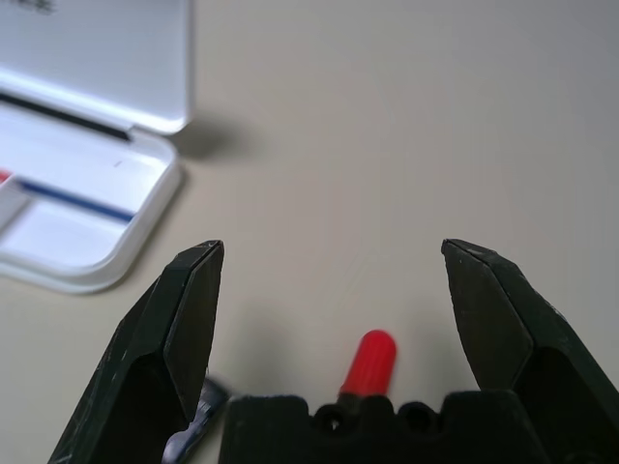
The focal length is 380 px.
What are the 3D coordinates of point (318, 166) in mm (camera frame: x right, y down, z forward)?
(8, -36, 213)

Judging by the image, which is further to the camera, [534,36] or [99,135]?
[534,36]

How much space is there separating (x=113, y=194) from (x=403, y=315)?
5.95 inches

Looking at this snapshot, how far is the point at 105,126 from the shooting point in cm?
20.5

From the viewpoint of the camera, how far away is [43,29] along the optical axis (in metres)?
0.17

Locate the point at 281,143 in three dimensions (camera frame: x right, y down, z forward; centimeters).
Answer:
(-1.3, -5.1, 22.1)

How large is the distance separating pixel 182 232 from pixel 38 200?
73mm

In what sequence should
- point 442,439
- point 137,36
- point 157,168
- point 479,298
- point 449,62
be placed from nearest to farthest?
1. point 442,439
2. point 479,298
3. point 137,36
4. point 157,168
5. point 449,62

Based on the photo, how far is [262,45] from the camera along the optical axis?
282mm

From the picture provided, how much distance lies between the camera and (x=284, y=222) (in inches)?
7.37

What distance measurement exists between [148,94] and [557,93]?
0.30 m

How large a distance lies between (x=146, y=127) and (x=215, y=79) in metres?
0.08

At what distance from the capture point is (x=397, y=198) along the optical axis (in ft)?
0.68

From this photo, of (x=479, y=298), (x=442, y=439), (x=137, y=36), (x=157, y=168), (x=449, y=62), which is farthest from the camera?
(x=449, y=62)

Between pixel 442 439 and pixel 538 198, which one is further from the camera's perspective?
pixel 538 198

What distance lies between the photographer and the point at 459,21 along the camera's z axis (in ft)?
1.16

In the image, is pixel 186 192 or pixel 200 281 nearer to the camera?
pixel 200 281

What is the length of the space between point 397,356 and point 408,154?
0.411ft

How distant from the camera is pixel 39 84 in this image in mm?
189

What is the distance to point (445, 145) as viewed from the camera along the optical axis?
239 millimetres

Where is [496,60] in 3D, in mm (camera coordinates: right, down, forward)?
(163, -145, 319)

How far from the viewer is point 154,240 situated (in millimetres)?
177

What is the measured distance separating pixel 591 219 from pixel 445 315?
0.12 meters
